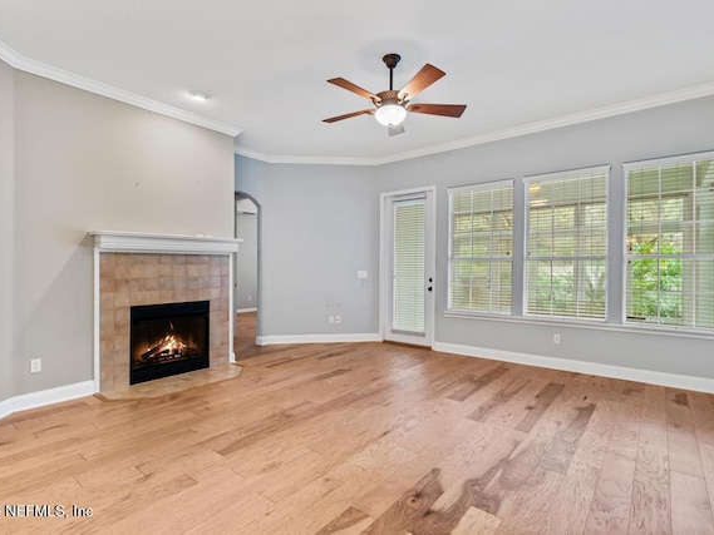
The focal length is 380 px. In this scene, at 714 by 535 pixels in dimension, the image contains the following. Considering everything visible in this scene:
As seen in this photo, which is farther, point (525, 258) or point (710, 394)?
point (525, 258)

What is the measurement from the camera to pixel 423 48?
2.99m

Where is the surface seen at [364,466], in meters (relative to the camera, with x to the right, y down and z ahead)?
(0.05, 1.22, 2.31)

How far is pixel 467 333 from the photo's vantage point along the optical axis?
517 cm

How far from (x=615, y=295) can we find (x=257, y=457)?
3.98 m

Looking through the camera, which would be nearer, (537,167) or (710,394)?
(710,394)

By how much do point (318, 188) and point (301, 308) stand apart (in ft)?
6.29

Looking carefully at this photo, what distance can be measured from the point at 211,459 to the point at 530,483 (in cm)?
193

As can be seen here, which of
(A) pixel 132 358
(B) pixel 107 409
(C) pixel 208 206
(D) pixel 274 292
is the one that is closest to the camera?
(B) pixel 107 409

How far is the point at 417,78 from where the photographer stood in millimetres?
2744

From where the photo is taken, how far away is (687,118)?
377 cm

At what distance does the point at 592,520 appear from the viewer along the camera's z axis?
6.06 ft

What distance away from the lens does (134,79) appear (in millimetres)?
3492

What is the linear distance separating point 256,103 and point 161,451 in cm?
335

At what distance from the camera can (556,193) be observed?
4.53 m

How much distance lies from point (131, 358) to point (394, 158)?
438cm

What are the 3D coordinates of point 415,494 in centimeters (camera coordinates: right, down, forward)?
(32, 123, 204)

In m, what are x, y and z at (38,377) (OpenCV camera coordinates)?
(-2.78, 0.96, 3.27)

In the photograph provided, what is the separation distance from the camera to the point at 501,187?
490 centimetres

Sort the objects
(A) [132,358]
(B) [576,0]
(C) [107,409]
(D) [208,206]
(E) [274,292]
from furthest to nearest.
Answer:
1. (E) [274,292]
2. (D) [208,206]
3. (A) [132,358]
4. (C) [107,409]
5. (B) [576,0]

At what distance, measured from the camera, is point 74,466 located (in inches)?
90.3

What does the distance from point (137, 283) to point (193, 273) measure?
0.62m
